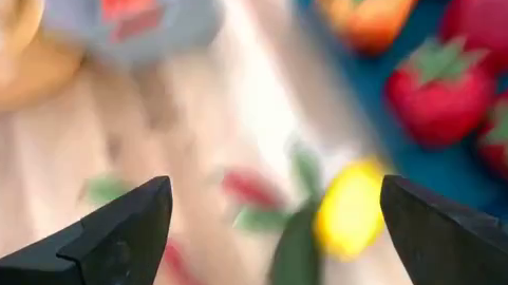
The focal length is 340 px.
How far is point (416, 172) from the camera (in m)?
0.27
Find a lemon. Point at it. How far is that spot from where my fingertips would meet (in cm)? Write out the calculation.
Where the fingertips would meet: at (280, 194), depth ≈ 10.9 cm
Lemon: at (350, 217), depth ≈ 22.9 cm
Forward = object depth - fingertip depth = 22.9 - 10.9 = 12.0 cm
Right of the fingertips ≈ 5.8 cm
Down from the fingertips ≈ 3.6 cm
Distance = sqrt(forward^2 + right^2 + down^2) = sqrt(12.0^2 + 5.8^2 + 3.6^2) = 13.8 cm
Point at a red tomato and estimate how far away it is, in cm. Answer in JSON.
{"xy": [505, 12], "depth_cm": 22.6}
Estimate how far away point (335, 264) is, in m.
0.26
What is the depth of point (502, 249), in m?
0.06
